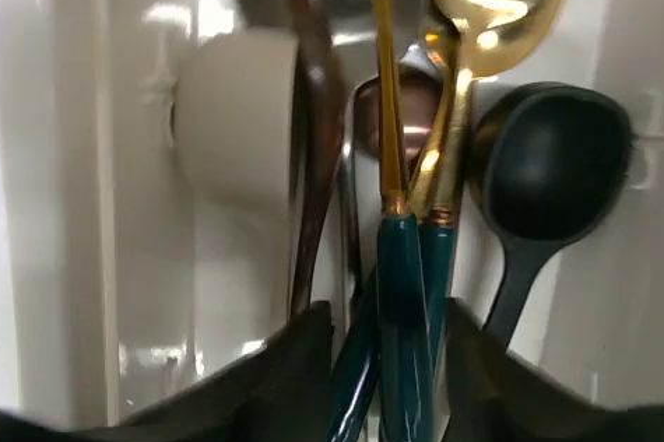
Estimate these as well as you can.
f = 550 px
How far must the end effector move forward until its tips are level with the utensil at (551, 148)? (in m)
0.037 m
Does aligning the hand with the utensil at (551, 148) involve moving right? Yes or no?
yes
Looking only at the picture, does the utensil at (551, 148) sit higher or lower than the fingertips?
higher
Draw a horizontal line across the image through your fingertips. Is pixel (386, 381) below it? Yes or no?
yes
